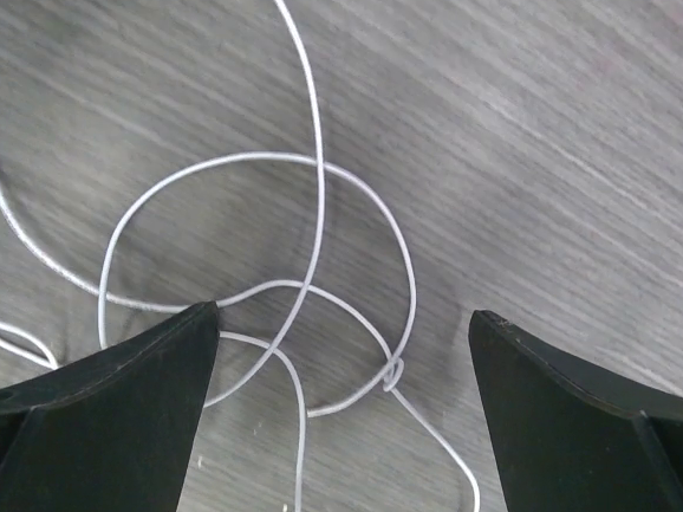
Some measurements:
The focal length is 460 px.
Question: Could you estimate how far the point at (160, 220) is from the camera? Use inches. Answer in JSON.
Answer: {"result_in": 5.8}

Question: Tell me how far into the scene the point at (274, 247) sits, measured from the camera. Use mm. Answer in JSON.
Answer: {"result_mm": 153}

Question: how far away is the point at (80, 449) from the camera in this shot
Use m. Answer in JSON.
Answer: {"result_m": 0.076}

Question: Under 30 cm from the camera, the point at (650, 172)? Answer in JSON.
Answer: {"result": true}

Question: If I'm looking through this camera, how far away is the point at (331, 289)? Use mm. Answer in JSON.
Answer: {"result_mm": 156}

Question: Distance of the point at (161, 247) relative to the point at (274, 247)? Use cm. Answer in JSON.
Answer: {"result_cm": 3.6}

